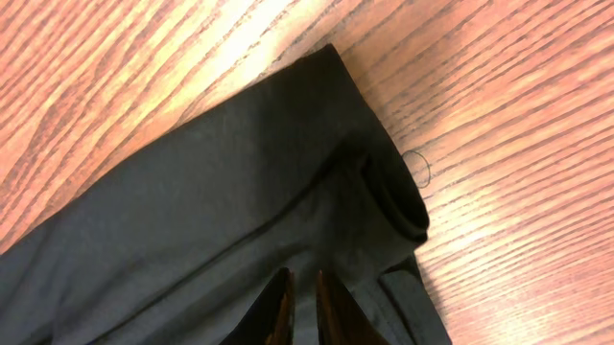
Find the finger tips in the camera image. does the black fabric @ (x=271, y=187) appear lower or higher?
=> higher
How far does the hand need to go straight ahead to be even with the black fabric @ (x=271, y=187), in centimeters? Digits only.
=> 7.5
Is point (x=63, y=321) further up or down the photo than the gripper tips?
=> down
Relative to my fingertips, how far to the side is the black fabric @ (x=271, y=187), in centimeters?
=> 1.7 left
